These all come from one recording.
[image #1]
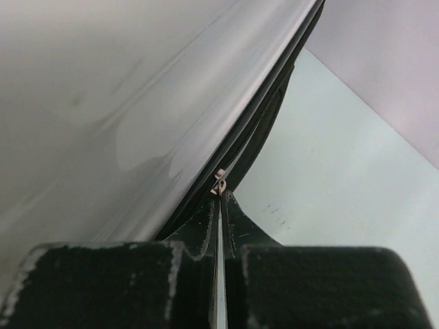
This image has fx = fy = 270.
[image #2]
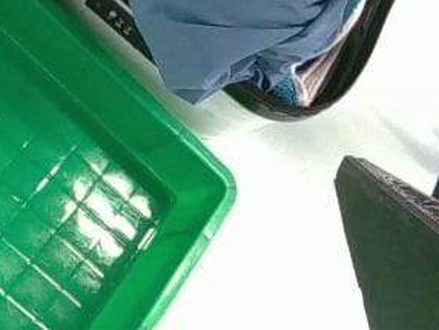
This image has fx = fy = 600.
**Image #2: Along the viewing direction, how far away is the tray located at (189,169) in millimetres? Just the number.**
434

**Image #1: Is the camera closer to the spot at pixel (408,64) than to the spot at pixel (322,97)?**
Yes

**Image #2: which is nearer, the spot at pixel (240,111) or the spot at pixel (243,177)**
spot at pixel (240,111)

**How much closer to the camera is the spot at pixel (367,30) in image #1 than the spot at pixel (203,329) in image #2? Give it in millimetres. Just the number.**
138

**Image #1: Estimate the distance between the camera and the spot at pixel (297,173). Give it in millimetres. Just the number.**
307

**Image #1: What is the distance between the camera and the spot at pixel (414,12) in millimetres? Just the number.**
285

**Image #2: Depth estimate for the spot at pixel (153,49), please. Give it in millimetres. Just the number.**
334

